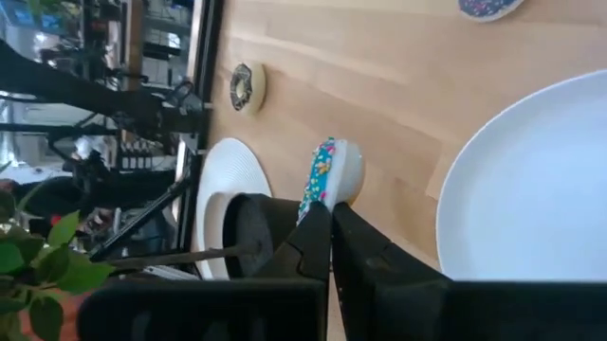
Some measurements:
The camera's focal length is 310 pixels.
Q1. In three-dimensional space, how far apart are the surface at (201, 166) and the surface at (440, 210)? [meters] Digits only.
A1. 0.616

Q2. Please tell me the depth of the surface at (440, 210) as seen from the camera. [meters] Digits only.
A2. 0.230

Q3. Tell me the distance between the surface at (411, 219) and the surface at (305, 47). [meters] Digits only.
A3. 0.256

